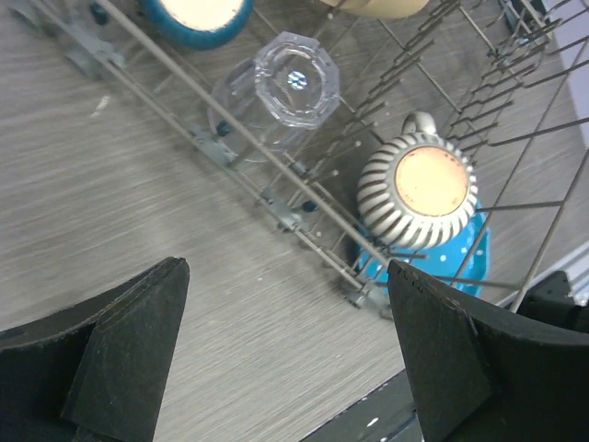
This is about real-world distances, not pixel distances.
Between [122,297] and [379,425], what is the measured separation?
1.308 feet

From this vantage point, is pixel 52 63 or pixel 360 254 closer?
pixel 52 63

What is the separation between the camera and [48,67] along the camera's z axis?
299 mm

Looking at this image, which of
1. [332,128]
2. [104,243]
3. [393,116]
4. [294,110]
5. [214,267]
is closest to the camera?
[294,110]

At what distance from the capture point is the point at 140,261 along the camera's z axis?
32.0cm

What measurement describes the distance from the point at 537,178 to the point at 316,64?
0.46 meters

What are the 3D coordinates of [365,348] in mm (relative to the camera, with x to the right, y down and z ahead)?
(79, 141, 405)

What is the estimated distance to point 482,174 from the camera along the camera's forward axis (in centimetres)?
49.2

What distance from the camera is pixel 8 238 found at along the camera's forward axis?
0.28 metres

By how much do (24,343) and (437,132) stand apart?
484 millimetres

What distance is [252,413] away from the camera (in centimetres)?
35.2

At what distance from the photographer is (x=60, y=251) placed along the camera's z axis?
0.974ft

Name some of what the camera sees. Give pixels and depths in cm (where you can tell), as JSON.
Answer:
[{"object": "rack", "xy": [276, 198]}, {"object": "striped mug", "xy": [405, 216], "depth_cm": 28.4}, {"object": "blue cup", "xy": [198, 28], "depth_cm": 24.1}, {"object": "table", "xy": [120, 203], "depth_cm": 31.6}, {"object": "dotted plate", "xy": [479, 253]}, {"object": "glass", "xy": [293, 83]}]

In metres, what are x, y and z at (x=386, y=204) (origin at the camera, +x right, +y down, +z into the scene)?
(0.072, -0.014, 0.288)

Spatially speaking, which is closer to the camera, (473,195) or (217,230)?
(473,195)

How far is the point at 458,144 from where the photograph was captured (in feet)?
1.57

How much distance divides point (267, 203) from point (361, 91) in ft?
0.60

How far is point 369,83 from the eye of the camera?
425 millimetres
